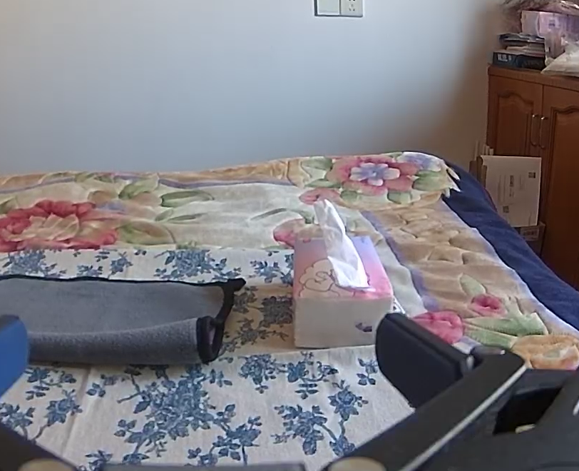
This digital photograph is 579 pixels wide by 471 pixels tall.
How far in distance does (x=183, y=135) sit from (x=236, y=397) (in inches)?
59.85

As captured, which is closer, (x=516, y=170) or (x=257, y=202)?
(x=257, y=202)

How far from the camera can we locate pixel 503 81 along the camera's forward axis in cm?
174.8

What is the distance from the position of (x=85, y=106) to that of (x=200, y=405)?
160.1cm

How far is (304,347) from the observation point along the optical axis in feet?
1.601

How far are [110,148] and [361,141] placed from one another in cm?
90.6

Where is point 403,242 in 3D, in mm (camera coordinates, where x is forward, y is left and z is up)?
(799, -176, -12)

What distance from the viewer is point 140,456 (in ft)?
1.105

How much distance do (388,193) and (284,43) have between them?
94.5cm

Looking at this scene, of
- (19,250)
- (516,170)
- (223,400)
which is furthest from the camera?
(516,170)

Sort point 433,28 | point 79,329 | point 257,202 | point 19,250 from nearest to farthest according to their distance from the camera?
point 79,329 → point 19,250 → point 257,202 → point 433,28

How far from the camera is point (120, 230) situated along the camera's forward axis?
848 mm

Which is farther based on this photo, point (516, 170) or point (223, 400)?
point (516, 170)

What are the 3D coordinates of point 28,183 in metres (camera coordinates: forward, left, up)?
(1.029, 0.554, 0.108)

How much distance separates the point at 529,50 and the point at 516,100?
7.05 inches

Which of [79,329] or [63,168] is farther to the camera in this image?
[63,168]

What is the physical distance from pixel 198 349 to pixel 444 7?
173.3cm

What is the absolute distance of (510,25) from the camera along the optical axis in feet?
5.764

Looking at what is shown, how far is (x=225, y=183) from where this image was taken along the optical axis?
3.404 ft

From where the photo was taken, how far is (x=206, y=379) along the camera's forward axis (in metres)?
0.437

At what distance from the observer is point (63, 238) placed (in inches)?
31.71

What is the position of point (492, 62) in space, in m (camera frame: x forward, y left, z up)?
(1.823, -0.787, 0.628)

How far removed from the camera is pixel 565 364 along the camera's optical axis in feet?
1.607
